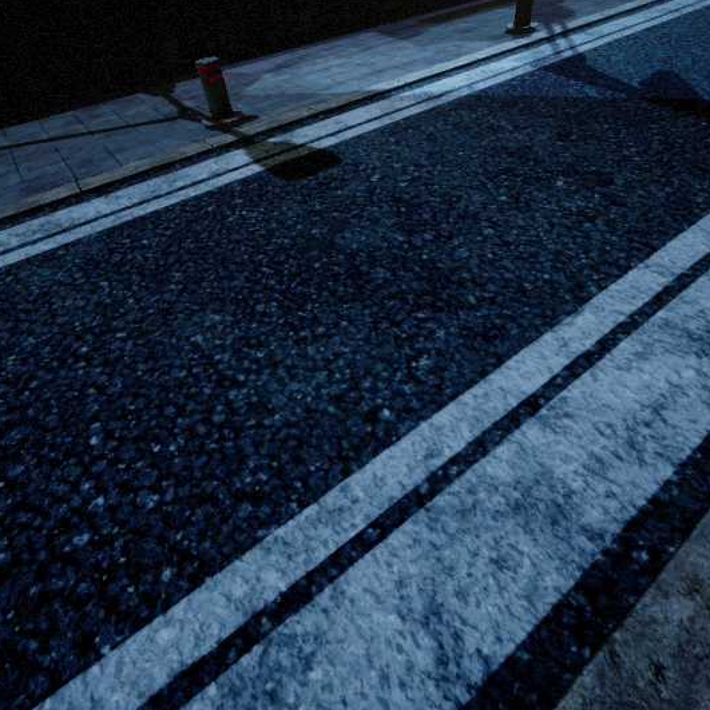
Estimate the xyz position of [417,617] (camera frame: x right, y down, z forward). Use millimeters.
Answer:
(185, 770, 1304)

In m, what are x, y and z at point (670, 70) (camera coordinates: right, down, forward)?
(3.36, -3.04, 4.47)

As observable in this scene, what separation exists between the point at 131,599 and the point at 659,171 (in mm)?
3883

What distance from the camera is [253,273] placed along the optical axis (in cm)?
258

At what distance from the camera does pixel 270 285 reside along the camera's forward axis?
2.48 m

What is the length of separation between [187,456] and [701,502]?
1.86m

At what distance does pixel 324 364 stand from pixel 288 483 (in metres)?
0.60

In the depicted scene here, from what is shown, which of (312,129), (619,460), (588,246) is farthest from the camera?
(312,129)

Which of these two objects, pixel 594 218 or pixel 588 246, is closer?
pixel 588 246

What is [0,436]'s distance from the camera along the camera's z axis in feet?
6.21

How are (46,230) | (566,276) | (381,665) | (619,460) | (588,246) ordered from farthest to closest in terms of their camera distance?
(46,230) > (588,246) > (566,276) > (619,460) > (381,665)

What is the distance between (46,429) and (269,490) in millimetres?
1103

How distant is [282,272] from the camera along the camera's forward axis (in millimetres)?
2563

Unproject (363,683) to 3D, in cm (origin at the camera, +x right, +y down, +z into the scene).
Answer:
(2, 89, 121)

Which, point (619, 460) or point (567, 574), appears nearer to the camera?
point (567, 574)

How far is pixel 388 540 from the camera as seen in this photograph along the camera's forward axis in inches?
57.3

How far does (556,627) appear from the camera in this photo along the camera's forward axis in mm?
1283

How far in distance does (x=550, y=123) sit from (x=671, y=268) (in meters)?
2.20

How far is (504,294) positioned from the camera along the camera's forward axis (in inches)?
88.4

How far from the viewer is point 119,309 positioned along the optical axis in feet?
8.04

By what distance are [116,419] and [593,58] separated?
6333 mm

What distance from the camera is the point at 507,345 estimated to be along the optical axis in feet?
6.56

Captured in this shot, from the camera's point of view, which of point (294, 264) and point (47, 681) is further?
point (294, 264)
